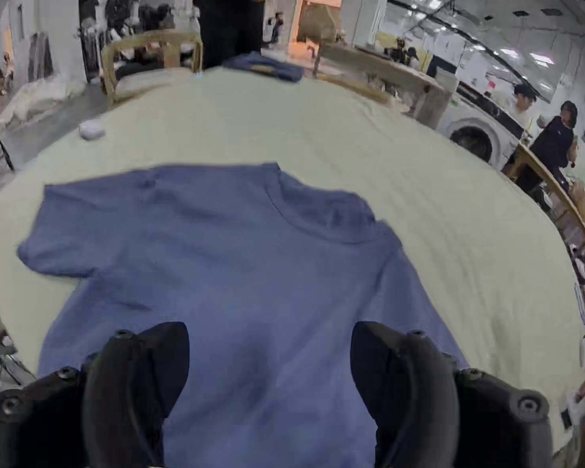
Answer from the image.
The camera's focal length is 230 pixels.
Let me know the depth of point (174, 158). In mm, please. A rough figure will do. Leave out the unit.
291
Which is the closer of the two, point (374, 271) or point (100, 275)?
point (100, 275)
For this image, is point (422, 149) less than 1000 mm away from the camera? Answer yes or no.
yes
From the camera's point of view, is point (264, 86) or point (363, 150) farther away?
point (264, 86)
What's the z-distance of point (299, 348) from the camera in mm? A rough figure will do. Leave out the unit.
185
